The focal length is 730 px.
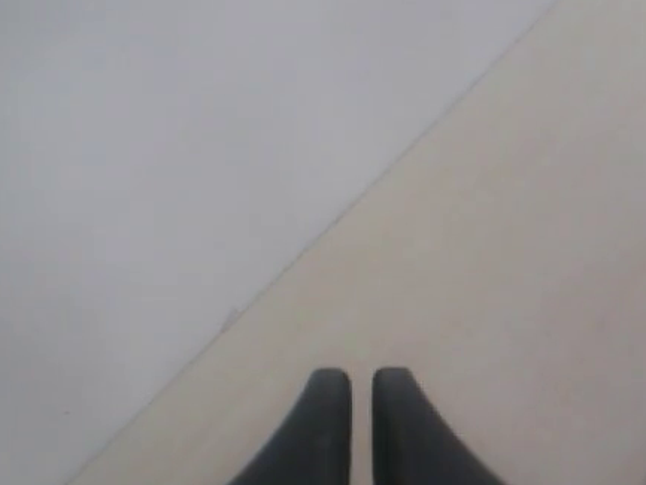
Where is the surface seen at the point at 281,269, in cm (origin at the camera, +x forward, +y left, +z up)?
(61.0, 3.4, -2.2)

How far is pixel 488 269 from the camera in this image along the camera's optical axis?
55.4 cm

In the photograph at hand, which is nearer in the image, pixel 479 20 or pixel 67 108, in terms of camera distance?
pixel 67 108

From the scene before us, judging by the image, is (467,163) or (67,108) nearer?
(67,108)

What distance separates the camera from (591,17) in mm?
777

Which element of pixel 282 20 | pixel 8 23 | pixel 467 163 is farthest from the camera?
pixel 467 163

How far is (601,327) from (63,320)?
352 mm

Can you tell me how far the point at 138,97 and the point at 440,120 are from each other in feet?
1.110

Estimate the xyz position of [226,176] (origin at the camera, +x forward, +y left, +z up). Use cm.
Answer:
(53.6, 7.0, 4.7)

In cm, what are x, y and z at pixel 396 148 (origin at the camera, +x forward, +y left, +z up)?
(67.3, -6.7, 8.7)

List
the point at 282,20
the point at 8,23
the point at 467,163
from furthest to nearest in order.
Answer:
the point at 467,163 > the point at 282,20 > the point at 8,23

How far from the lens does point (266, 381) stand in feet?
1.752

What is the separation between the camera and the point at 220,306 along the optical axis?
57.1cm

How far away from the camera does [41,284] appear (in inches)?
17.93

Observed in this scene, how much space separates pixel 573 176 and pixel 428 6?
0.196 meters

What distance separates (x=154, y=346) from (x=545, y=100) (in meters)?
0.421

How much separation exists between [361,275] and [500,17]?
32.6 cm

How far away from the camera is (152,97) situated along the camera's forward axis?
472 mm

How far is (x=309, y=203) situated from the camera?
61.0cm

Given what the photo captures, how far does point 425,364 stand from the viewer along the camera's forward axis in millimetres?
506

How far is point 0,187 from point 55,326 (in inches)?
3.89

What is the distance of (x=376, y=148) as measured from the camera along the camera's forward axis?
653mm

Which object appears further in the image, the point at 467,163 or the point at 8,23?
the point at 467,163
